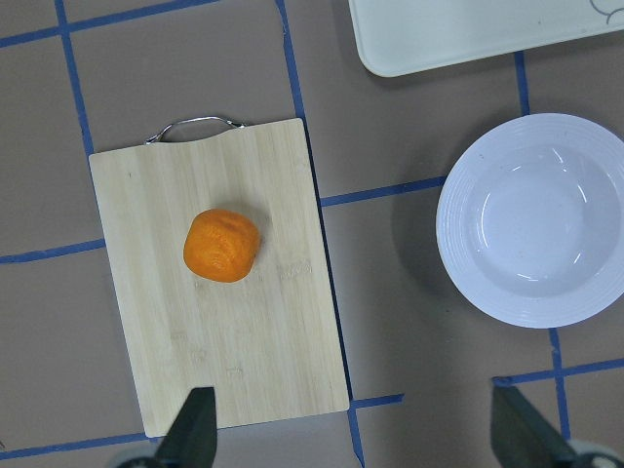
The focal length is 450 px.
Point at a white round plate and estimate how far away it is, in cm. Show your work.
Pixel: (529, 228)
Edge pixels: (530, 115), (530, 327)
Apparent span = 327 - 115 = 212 px
Real span ≈ 22.2 cm
Depth = focal length · real span / apparent span = 450 · 22.2 / 212 = 47.1 cm
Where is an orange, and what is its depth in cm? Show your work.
Pixel: (221, 244)
Edge pixels: (210, 279), (233, 212)
Apparent span = √((233 - 210)² + (279 - 212)²) = 71 px
Real span ≈ 7.3 cm
Depth = focal length · real span / apparent span = 450 · 7.3 / 71 = 46.3 cm
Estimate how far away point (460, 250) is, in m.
0.478
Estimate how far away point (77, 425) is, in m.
0.545
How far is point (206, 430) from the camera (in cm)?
13.5
